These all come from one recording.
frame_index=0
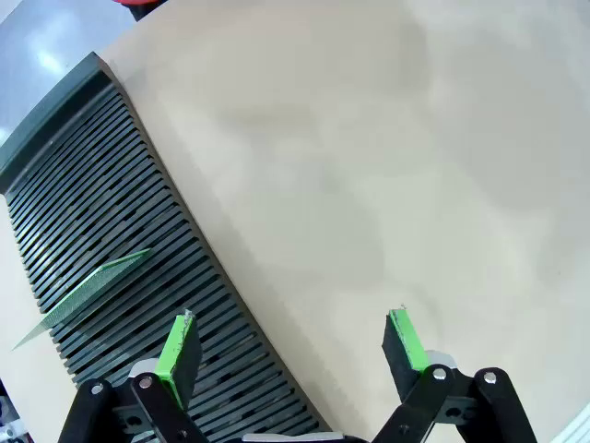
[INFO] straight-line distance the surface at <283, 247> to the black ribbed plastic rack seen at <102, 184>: 0.16 m.
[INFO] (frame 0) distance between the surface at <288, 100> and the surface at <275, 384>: 0.22 m.
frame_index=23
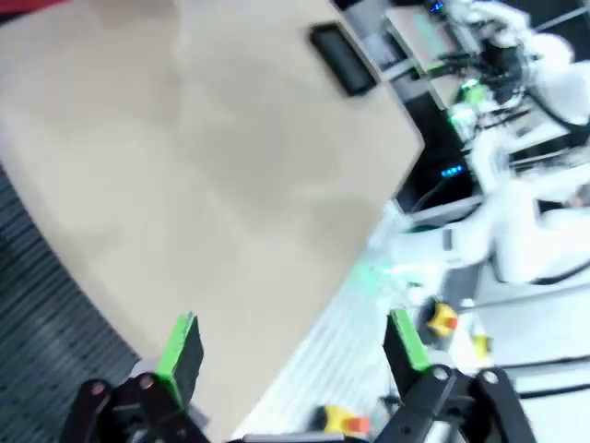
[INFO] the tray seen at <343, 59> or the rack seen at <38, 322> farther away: The tray.
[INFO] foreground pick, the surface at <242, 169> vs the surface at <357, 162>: The surface at <242, 169>.
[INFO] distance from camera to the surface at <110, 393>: 0.08 m.
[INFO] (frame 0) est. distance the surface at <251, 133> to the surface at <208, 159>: 0.04 m.
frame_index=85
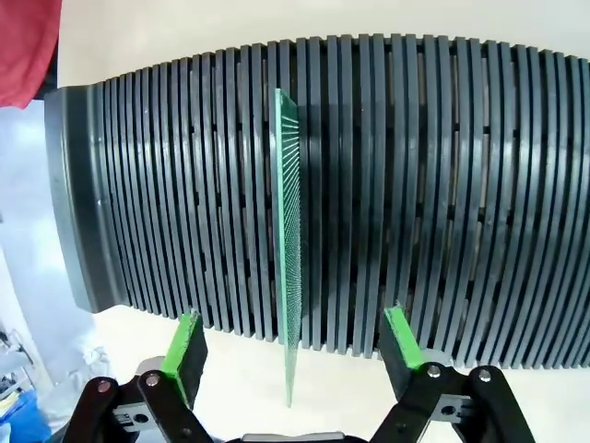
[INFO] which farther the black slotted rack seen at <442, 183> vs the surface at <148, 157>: The surface at <148, 157>.
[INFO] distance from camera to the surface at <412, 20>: 0.15 m.
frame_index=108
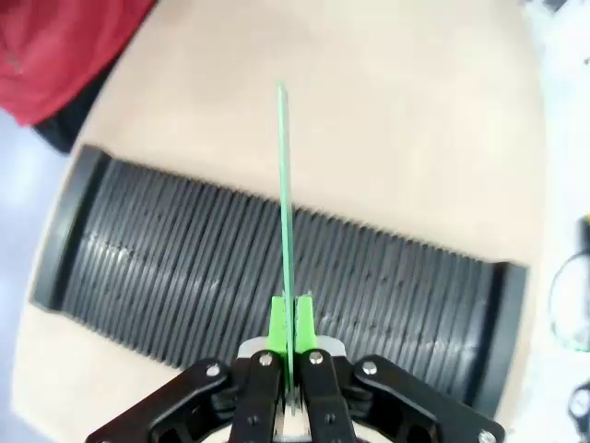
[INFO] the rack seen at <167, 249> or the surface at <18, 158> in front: The rack seen at <167, 249>.
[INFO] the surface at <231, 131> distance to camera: 0.35 m.
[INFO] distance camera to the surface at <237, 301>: 0.29 m.
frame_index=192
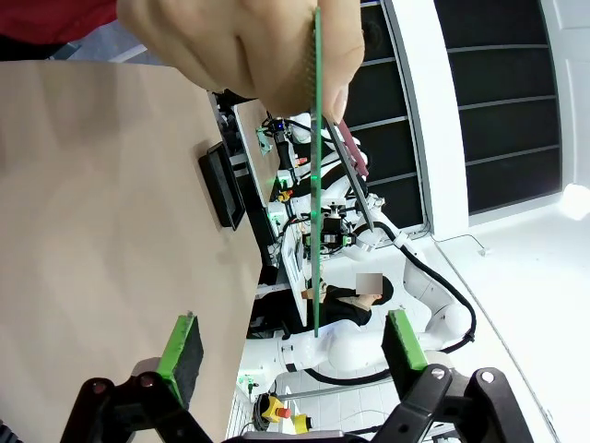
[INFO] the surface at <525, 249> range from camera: 3.87 m.
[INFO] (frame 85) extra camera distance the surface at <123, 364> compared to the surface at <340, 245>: 0.13 m.
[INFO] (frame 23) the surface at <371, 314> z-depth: 0.78 m.
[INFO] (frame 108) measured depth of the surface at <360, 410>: 0.10 m.
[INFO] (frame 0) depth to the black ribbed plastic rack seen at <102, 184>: 0.25 m.
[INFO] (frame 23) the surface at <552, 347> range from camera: 1.98 m.
